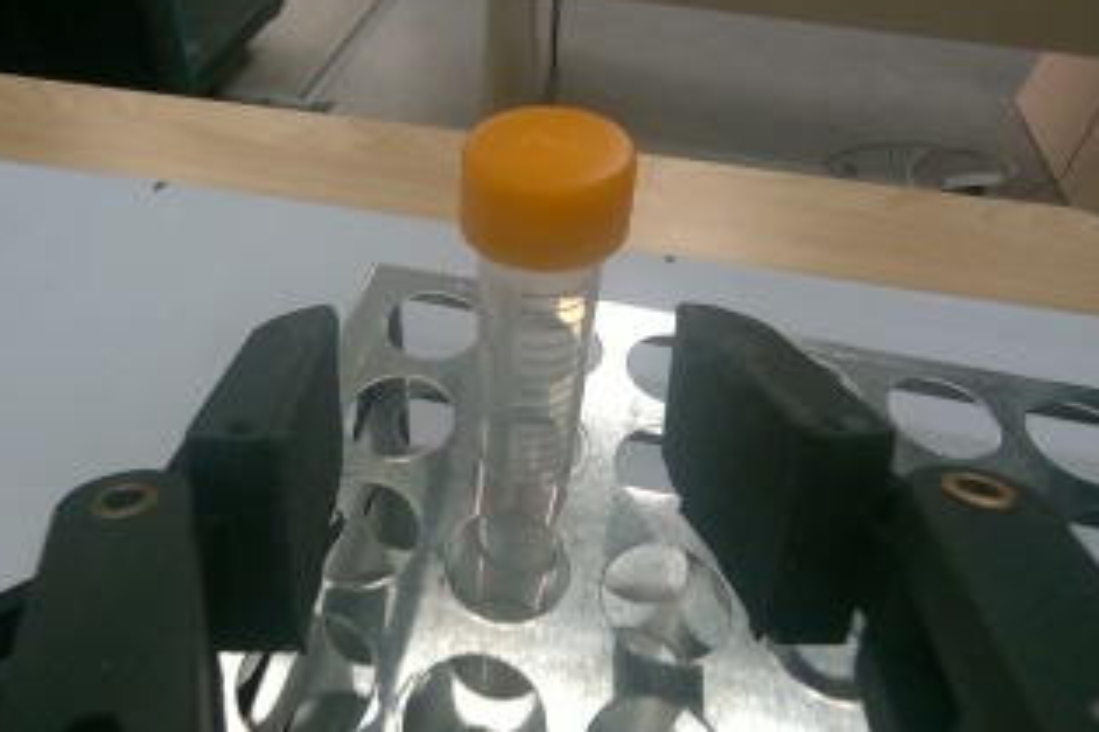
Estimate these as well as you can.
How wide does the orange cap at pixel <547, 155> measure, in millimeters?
19 millimeters.
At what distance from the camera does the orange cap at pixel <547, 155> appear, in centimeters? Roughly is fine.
9 centimeters.
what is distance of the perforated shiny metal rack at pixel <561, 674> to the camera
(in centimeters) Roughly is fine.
9 centimeters.
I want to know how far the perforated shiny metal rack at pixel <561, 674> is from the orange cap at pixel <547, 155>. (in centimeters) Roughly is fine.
6 centimeters.
